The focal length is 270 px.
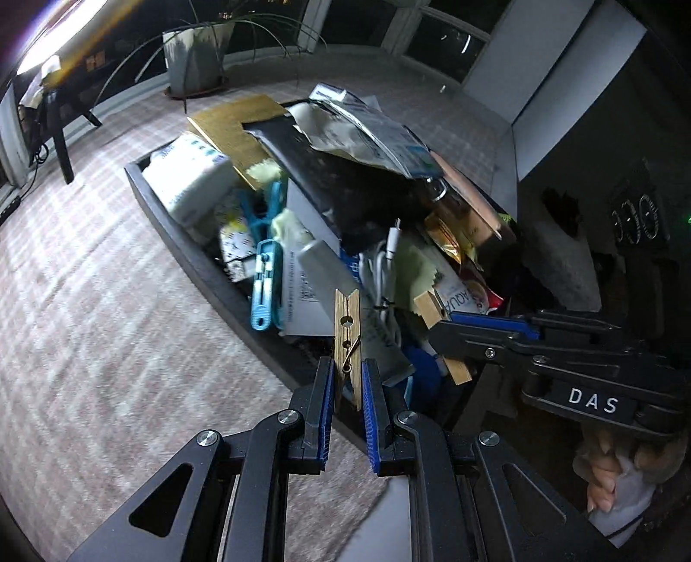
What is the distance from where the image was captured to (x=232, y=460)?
6.1 centimetres

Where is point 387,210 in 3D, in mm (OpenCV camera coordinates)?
(28, -54, 169)

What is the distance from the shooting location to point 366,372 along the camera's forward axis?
0.106 meters

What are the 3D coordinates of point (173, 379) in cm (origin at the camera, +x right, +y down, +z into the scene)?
(-12.3, 6.2, 15.3)

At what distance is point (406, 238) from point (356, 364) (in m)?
0.101

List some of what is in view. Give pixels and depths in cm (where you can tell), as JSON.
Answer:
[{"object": "wooden clothespin", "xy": [348, 333], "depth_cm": 11.9}, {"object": "black container", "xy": [182, 242], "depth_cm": 15.4}, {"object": "blue plastic peg", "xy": [264, 281], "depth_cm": 14.5}, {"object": "white cable", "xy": [387, 268]}, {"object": "potted plant", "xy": [194, 56]}]

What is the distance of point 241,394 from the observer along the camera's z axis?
16.4cm

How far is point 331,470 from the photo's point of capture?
0.510 ft

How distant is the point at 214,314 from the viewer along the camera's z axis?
184mm

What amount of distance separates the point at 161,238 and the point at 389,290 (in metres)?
0.205

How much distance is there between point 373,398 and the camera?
0.285 ft

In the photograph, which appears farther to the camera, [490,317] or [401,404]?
[490,317]

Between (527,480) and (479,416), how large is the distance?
18.6 cm

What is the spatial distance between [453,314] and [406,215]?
0.253 ft

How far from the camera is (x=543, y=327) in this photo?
0.129m

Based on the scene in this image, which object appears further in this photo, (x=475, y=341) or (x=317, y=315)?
(x=317, y=315)

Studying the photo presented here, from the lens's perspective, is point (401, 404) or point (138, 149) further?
point (138, 149)

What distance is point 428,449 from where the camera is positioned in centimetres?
6.2
